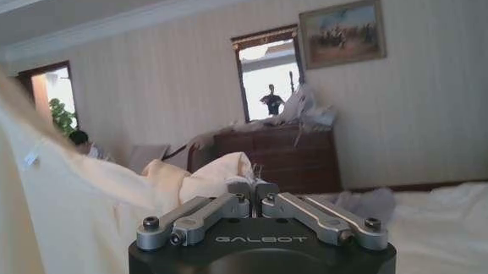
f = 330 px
Between the framed painting located at (341, 34) and the bed located at (449, 247), which is nearer the lens? Reply in plain English.
Answer:
The bed located at (449, 247) and the framed painting located at (341, 34) differ in depth, and the closer of them is the bed.
Width across the framed painting located at (341, 34), please. Reply in plain English.
Answer:
The physical width of the framed painting located at (341, 34) comes out to 0.81 m.
What distance is there between the brown dresser located at (280, 156) and the bed located at (449, 247)? Reply in plain English.
Answer:
The distance from the brown dresser located at (280, 156) to the bed located at (449, 247) is 2.22 m.
